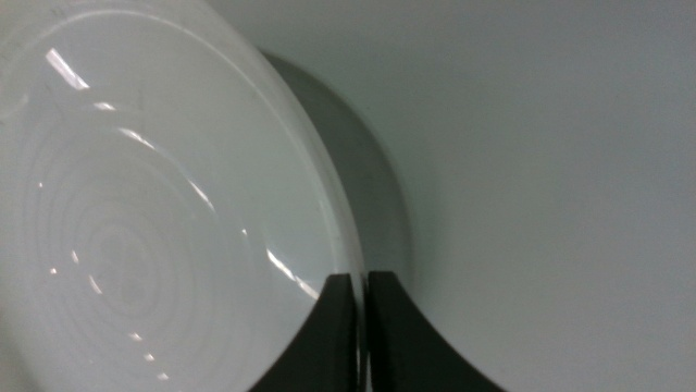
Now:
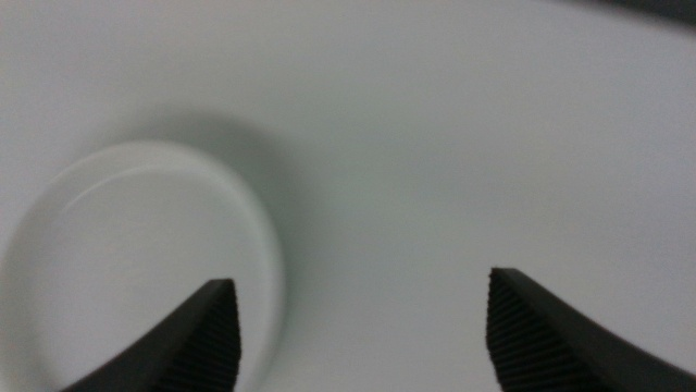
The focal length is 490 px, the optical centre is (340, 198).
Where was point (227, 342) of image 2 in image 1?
on the gripper
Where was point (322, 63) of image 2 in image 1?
out of view
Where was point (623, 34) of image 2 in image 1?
out of view
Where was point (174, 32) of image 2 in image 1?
out of view
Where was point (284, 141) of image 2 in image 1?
[421, 45]
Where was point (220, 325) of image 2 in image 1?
on the gripper
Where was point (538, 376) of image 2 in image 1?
on the gripper
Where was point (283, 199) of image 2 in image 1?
[408, 138]
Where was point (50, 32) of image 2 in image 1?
out of view
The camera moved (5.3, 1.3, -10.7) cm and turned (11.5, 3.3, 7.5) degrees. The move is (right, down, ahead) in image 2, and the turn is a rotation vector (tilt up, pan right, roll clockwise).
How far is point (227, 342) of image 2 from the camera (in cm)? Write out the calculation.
Match in image 1: it moves with the camera, so can't triangulate
Estimated depth: about 11.5 cm
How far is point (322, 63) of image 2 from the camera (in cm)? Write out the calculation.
Match in image 1: out of view, so can't triangulate
Estimated depth: about 32.8 cm
